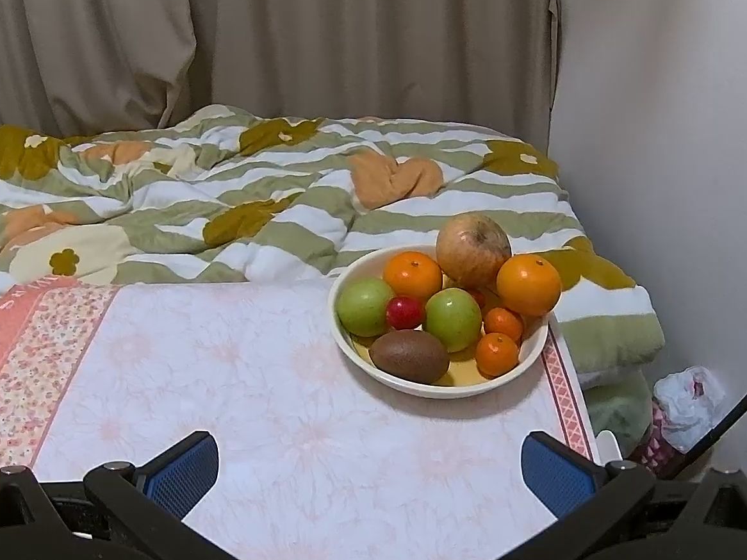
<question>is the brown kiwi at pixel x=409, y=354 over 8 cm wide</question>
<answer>Nope</answer>
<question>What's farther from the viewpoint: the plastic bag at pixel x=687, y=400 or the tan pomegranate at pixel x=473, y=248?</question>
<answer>The plastic bag</answer>
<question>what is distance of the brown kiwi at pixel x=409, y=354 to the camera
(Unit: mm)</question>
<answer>Around 369 mm</answer>
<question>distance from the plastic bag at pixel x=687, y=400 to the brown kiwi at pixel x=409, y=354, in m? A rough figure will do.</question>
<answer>Around 0.63 m</answer>
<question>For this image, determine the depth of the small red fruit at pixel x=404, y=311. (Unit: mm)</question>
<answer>Around 393 mm</answer>
